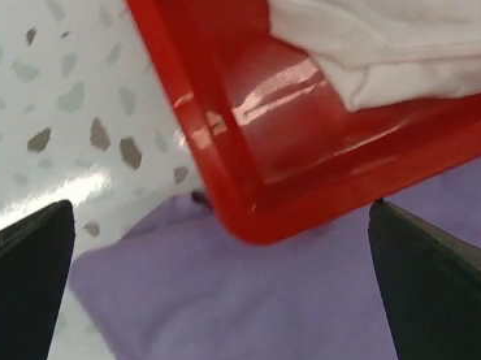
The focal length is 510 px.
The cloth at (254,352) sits 14.5 cm from the gripper's fingertips.
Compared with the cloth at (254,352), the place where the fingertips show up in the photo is higher.
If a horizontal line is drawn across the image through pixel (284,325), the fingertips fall above it.
